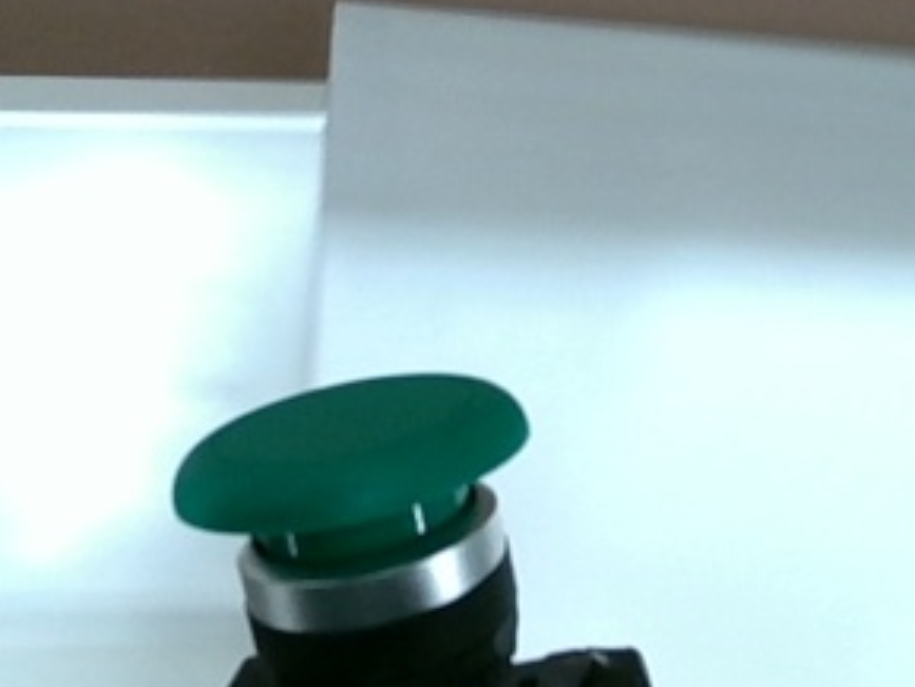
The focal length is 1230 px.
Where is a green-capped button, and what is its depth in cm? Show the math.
Position in the image: (343, 476)
Edges: (180, 513), (523, 437)
Size in pixels = sqrt((523 - 180)^2 + (513 - 437)^2) = 351 px
Physical size ≈ 3.7 cm
Depth = focal length * physical size / size in pixels = 1230 * 3.7 / 351 = 13.0 cm
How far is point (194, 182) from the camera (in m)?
0.453
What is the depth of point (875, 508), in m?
0.302
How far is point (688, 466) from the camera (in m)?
0.294
